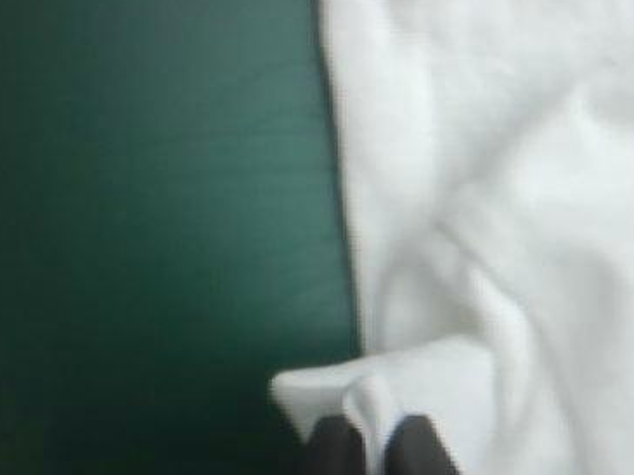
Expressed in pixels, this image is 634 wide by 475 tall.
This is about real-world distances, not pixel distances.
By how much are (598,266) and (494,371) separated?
0.097 feet

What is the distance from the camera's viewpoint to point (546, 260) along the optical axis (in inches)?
6.57

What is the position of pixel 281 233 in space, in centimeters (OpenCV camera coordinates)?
(-0.7, -0.1, 17.0)

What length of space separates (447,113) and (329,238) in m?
0.035

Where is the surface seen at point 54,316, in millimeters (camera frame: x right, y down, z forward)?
(-48, 15, 162)

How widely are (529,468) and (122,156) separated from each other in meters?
0.098

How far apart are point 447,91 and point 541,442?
73mm

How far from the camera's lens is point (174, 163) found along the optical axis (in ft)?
0.549

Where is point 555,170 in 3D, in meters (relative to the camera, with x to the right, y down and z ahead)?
(0.048, -0.013, 0.171)

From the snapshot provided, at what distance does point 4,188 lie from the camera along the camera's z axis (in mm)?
162

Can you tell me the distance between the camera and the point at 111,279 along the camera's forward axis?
6.47 inches

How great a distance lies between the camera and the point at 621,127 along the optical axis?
176mm

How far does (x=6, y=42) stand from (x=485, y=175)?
9.4cm

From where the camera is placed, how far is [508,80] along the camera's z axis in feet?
0.575

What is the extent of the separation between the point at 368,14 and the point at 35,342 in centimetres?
9.0

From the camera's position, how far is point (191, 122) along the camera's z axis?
0.168m

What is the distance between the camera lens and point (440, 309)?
0.548 ft

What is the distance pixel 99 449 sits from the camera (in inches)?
6.36
